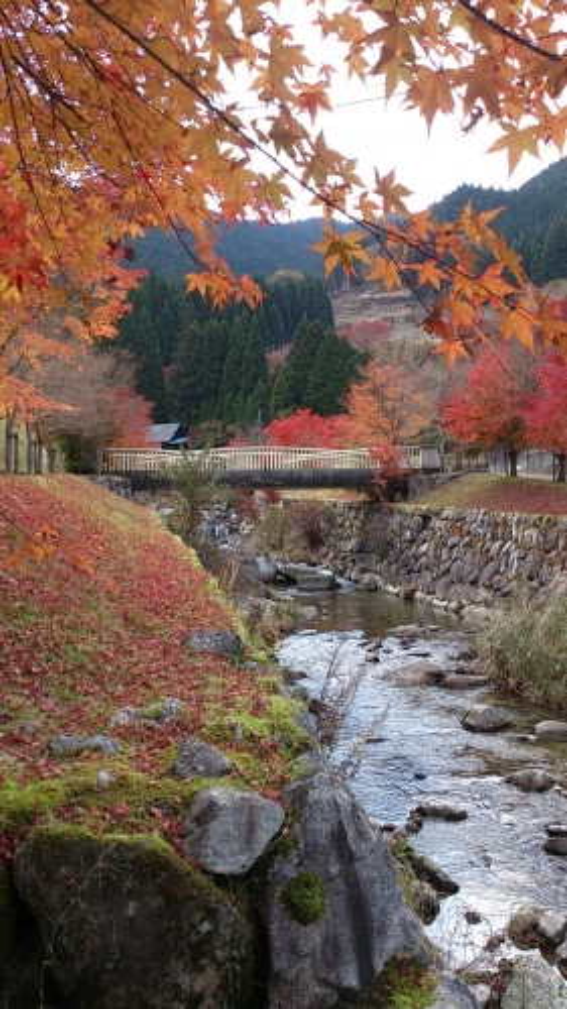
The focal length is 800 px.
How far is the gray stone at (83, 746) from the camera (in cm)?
403.1
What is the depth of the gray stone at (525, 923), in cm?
502.7
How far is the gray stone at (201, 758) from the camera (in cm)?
379.5
